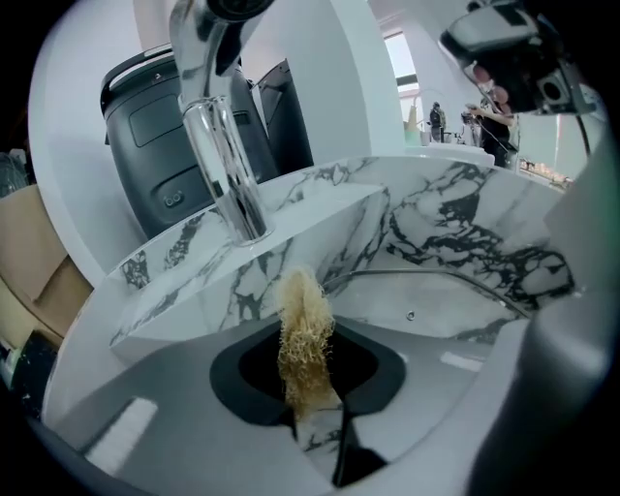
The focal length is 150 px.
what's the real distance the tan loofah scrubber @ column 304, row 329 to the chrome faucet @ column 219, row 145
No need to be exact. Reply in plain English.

That's roughly 14 cm.

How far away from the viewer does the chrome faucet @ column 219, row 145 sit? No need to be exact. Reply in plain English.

Maybe 9 cm.

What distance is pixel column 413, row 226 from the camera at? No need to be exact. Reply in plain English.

Estimated at 19 cm.

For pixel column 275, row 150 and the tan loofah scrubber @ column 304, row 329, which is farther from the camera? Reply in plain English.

Pixel column 275, row 150 is the farther one.

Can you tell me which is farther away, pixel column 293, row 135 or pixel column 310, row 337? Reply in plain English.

Pixel column 293, row 135 is further.

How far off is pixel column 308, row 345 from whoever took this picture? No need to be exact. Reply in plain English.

Roughly 7 cm from the viewpoint.

